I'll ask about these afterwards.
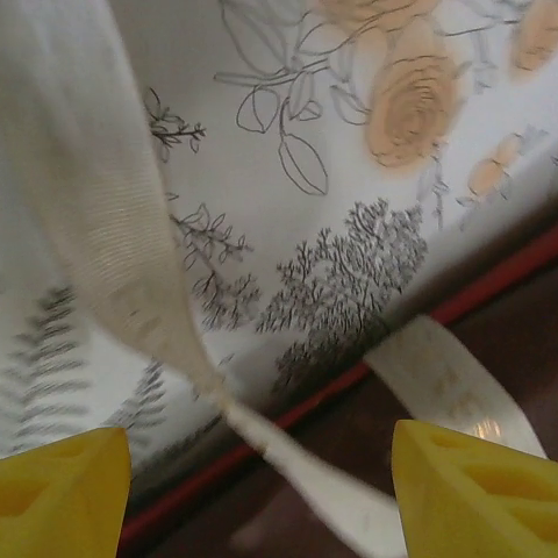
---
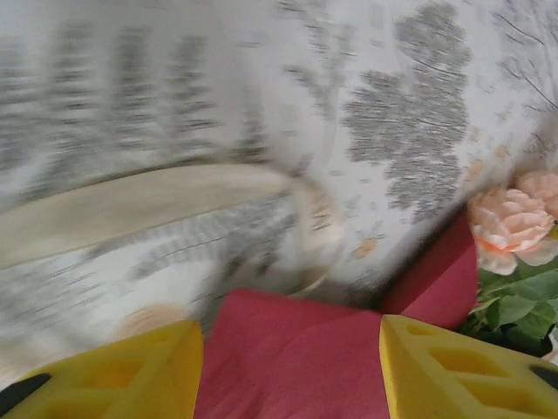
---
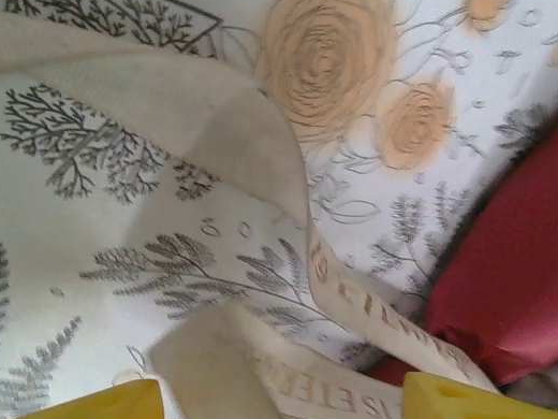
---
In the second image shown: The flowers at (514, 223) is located 8 in from the end effector's fingertips.
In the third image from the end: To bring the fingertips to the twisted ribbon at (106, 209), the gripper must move 1 in left, 2 in up and 1 in forward.
